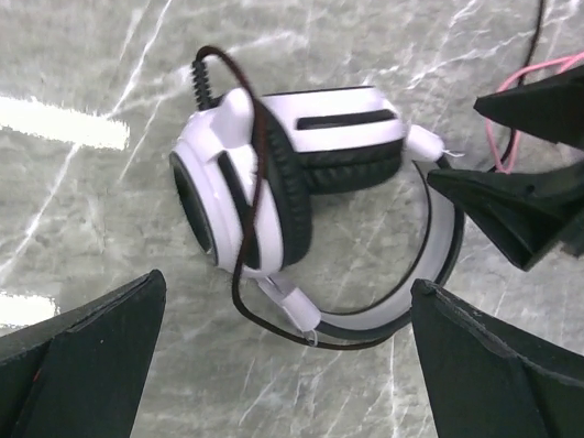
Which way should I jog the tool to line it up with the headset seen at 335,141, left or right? right
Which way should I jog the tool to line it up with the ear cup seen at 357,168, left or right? right
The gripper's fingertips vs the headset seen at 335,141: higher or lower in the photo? lower
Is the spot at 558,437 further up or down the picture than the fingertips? down
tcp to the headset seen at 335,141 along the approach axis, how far ~9.5 centimetres
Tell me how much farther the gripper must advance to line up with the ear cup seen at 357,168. ~9.0 centimetres
